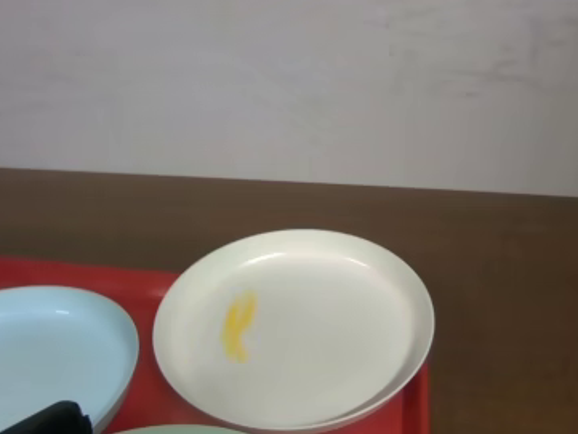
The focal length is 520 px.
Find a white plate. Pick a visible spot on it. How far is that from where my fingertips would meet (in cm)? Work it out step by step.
Where the fingertips would meet: at (332, 430), depth ≈ 9.5 cm
White plate: at (293, 369), depth ≈ 33.7 cm
Ahead = object depth - fingertip depth = 33.7 - 9.5 = 24.2 cm
Right of the fingertips ≈ -2.5 cm
Down from the fingertips ≈ 4.9 cm
Straight-line distance = √(ahead² + right² + down²) = √(24.2² + (-2.5)² + 4.9²) = 24.8 cm
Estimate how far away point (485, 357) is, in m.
0.363
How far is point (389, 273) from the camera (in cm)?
39.5
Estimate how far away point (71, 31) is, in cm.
57.8
